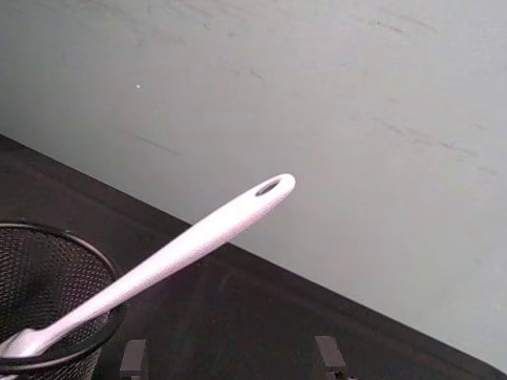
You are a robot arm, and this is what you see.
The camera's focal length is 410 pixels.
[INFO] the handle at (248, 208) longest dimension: 12.4 centimeters
